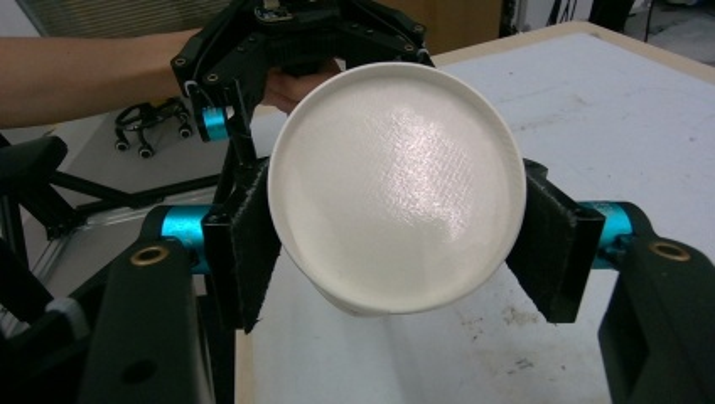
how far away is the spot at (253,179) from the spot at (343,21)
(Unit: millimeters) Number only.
160
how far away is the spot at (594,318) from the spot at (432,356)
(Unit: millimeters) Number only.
103
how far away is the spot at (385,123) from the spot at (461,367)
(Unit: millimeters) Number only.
183
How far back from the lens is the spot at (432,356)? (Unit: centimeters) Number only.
22.7
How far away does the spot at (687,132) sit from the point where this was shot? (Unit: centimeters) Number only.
34.1
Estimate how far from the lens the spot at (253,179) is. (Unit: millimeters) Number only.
89
